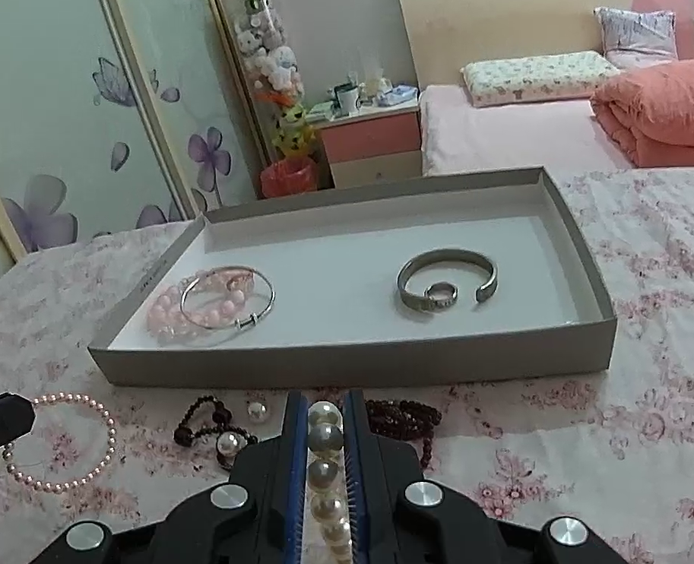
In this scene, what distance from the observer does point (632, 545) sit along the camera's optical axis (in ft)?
0.454

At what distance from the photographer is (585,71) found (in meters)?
1.545

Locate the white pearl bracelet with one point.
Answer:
[329,483]

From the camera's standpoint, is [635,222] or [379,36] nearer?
[635,222]

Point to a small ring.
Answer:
(438,292)

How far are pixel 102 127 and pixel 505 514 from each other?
4.984 feet

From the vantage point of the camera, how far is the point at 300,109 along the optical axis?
2.123 metres

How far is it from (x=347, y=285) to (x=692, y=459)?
25.2 centimetres

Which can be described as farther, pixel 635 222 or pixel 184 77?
pixel 184 77

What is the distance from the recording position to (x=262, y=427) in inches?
9.55

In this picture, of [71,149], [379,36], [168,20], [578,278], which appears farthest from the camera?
[379,36]

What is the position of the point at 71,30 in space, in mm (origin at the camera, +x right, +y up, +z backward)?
(-852, 793, -1125)

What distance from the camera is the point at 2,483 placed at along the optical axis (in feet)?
0.758

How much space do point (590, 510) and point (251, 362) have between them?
0.615ft

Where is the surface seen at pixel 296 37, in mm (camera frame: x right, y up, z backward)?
(-236, 1202, -2077)

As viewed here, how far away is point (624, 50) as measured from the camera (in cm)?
164.6

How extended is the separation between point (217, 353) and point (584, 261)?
0.224 metres

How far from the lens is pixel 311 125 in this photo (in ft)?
6.514

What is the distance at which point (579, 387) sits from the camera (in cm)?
21.4
